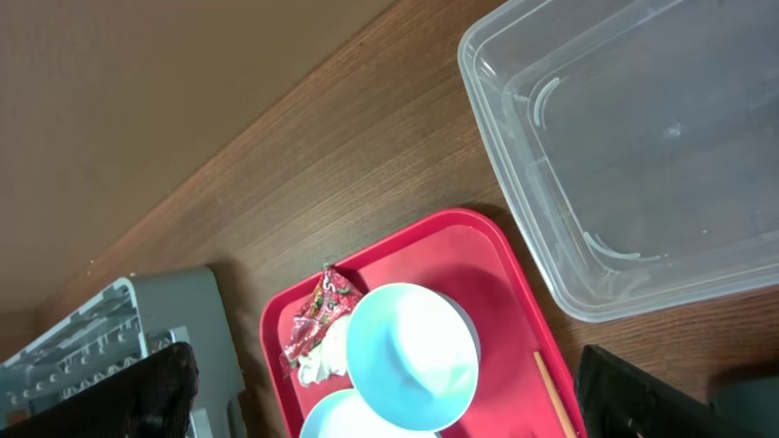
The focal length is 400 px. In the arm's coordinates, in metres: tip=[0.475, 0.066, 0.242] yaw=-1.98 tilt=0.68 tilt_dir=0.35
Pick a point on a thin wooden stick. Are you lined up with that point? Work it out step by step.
Thin wooden stick: at (550, 389)
Where the gripper would land if lowered vertically: (541, 276)
Error right in the image ≈ 0.007 m
Error up in the image ≈ -0.086 m
Image right, in the arm's axes = (cos(yaw), sin(yaw)) = (cos(-1.98), sin(-1.98)) = (-0.398, -0.917)
Image up, in the arm's axes = (-sin(yaw), cos(yaw)) = (0.917, -0.398)
Move = error right × image right + error up × image up = 0.007 × (-0.398, -0.917) + (-0.086) × (0.917, -0.398) = (-0.082, 0.028) m
New position = tip + move = (0.475, 0.066) + (-0.082, 0.028) = (0.393, 0.094) m
Distance to move = √((-0.082)² + 0.028²) = 0.087 m
Lined up (within 0.02 m)? 0.087 ≥ 0.02, so no
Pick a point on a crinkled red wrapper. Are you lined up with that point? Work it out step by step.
Crinkled red wrapper: at (331, 303)
Where the gripper would land if lowered vertically: (541, 276)
Error right in the image ≈ -0.197 m
Error up in the image ≈ -0.036 m
Image right, in the arm's axes = (cos(yaw), sin(yaw)) = (cos(-1.98), sin(-1.98)) = (-0.398, -0.917)
Image up, in the arm's axes = (-sin(yaw), cos(yaw)) = (0.917, -0.398)
Move = error right × image right + error up × image up = -0.197 × (-0.398, -0.917) + (-0.036) × (0.917, -0.398) = (0.045, 0.195) m
New position = tip + move = (0.475, 0.066) + (0.045, 0.195) = (0.520, 0.261) m
Distance to move = √(0.045² + 0.195²) = 0.200 m
Lined up (within 0.02 m)? 0.200 ≥ 0.02, so no
